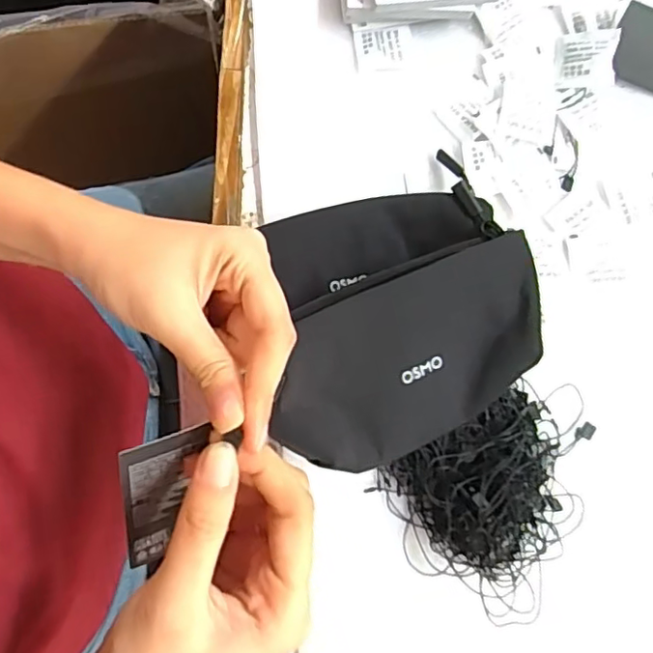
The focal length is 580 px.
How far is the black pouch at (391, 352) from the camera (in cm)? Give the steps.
Edge pixels: (272, 422), (540, 305)
Real span: about 16.5 cm
Span in pixels = sqrt((540 - 272)^2 + (422 - 305)^2) = 292 px
Depth = focal length * real span / span in pixels = 580 * 16.5 / 292 = 32.8 cm
